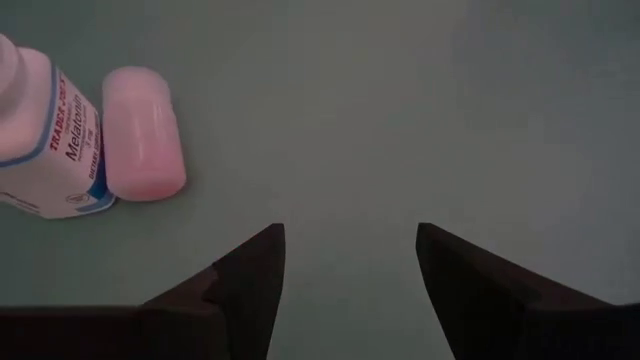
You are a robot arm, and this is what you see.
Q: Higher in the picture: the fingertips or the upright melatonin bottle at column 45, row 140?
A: the upright melatonin bottle at column 45, row 140
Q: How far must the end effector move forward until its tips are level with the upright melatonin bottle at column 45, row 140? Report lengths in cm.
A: 1.8 cm
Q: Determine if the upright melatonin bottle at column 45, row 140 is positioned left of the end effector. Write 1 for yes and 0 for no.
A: 1
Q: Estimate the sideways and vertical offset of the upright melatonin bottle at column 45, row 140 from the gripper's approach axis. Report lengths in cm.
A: 11.1 cm to the left, 3.0 cm up
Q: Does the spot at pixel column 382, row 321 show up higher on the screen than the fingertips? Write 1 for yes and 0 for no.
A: 0
